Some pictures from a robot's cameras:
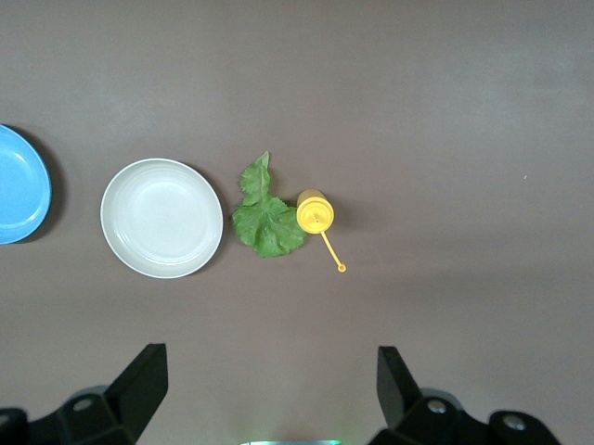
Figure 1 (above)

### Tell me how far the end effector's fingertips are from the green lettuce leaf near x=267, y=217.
Roughly 17.0 inches.

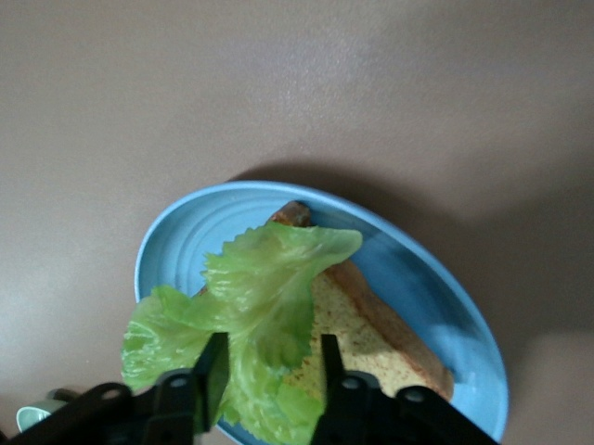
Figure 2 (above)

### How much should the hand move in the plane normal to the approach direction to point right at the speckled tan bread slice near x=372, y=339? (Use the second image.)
Right by 1.8 inches, up by 0.2 inches.

